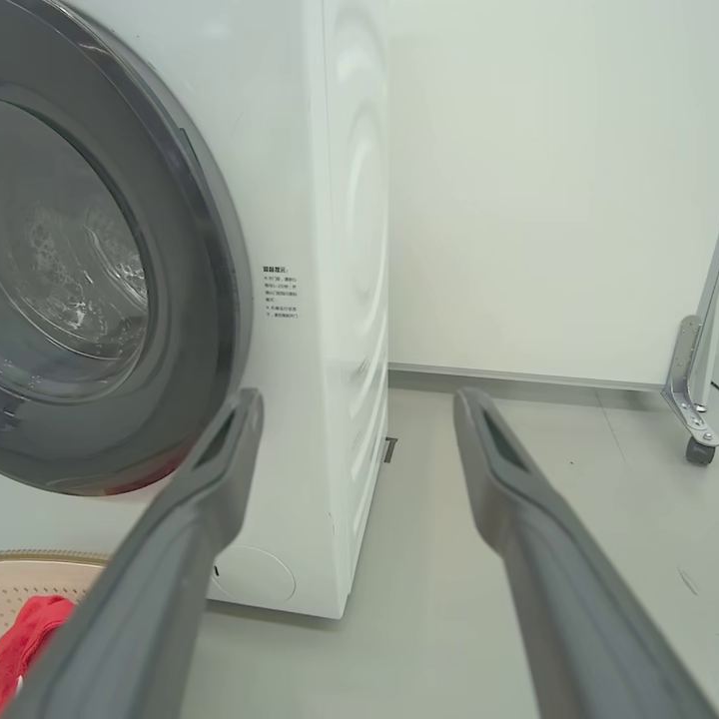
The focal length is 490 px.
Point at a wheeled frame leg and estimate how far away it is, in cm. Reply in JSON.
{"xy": [701, 447], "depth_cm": 86.4}
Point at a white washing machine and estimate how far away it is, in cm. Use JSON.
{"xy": [137, 206], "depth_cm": 36.6}
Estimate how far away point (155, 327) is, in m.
0.417
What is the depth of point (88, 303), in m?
0.505
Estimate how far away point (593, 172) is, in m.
0.863
